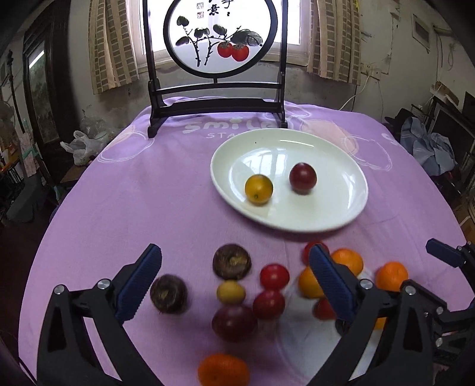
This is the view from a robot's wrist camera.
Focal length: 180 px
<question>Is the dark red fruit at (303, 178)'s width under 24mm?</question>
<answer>No.</answer>
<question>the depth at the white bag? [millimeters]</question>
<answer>771mm.</answer>
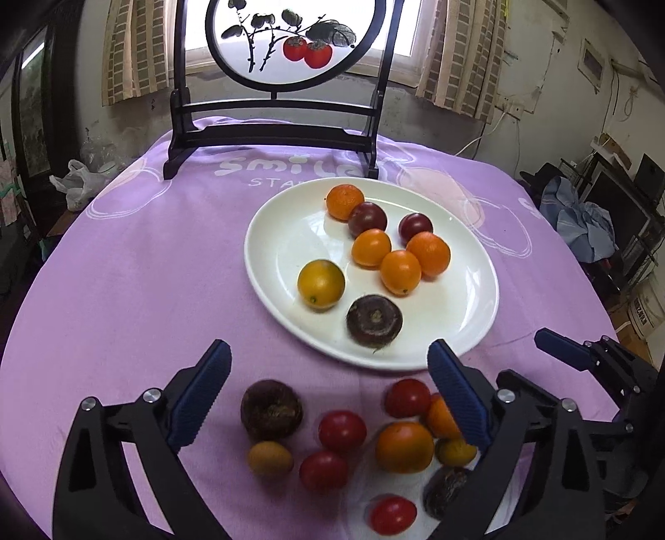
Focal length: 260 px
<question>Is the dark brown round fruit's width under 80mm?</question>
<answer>Yes.</answer>
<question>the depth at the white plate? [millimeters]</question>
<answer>267mm.</answer>
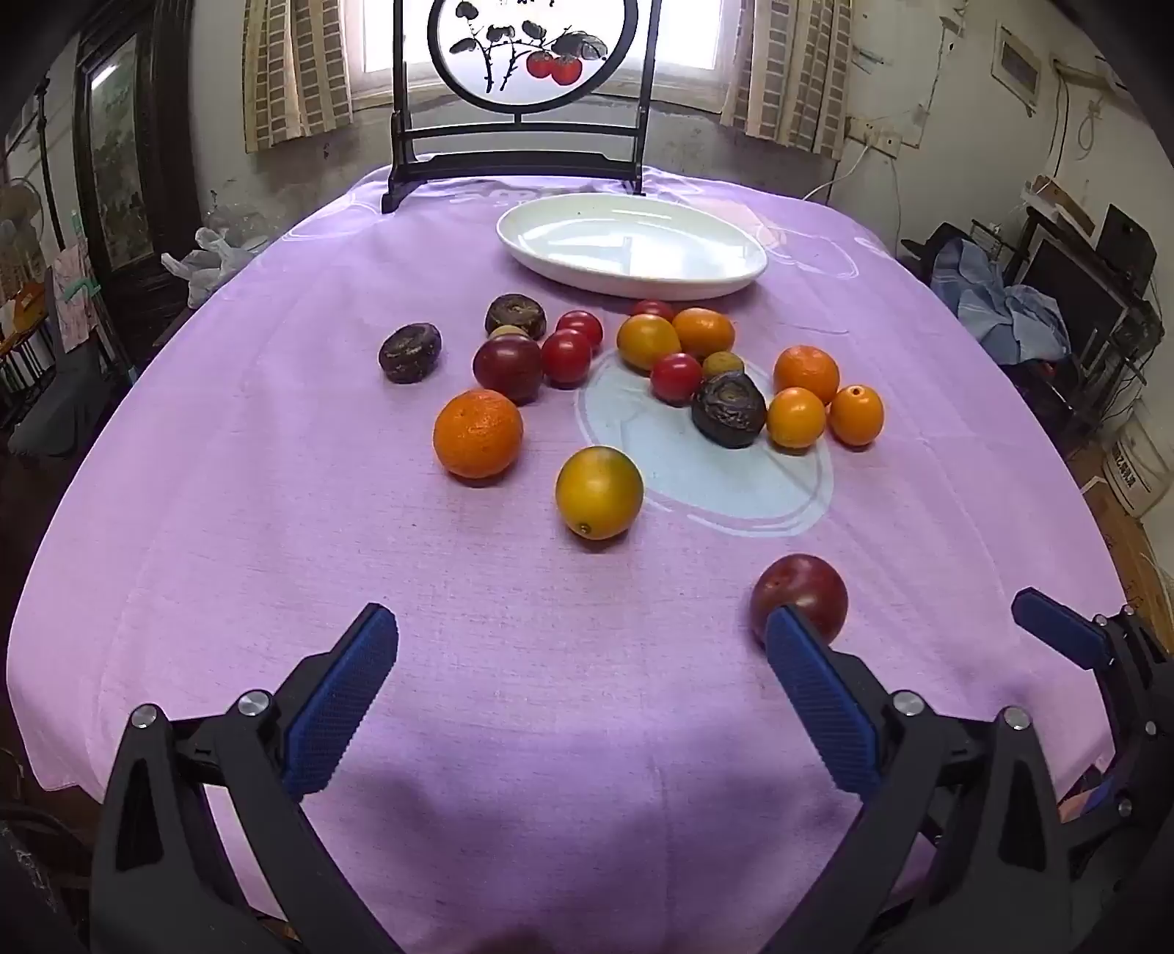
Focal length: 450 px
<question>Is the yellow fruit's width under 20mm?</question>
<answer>No.</answer>
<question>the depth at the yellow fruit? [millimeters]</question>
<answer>181mm.</answer>
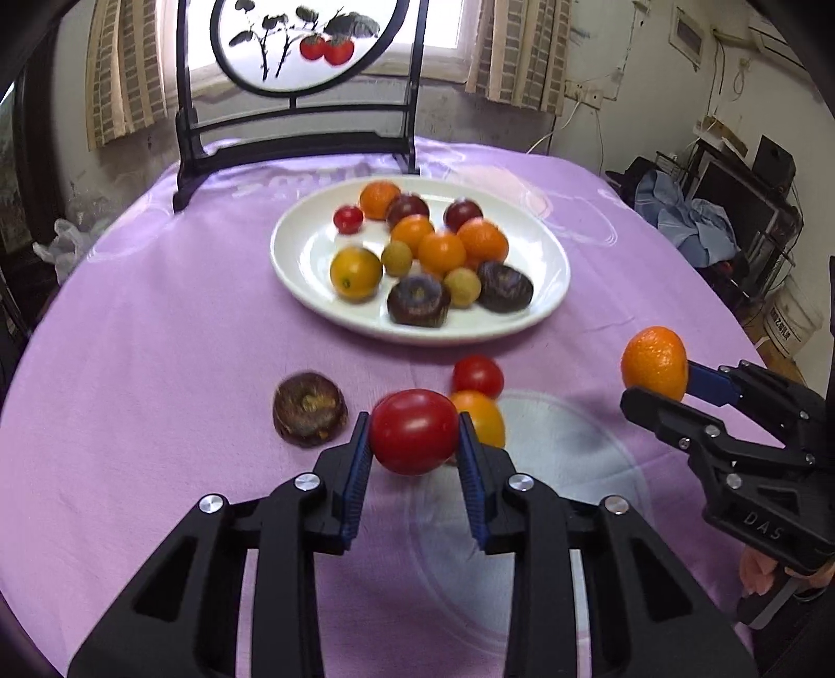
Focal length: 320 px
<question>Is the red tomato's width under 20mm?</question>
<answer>No.</answer>
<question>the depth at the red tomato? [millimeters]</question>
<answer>102mm.</answer>
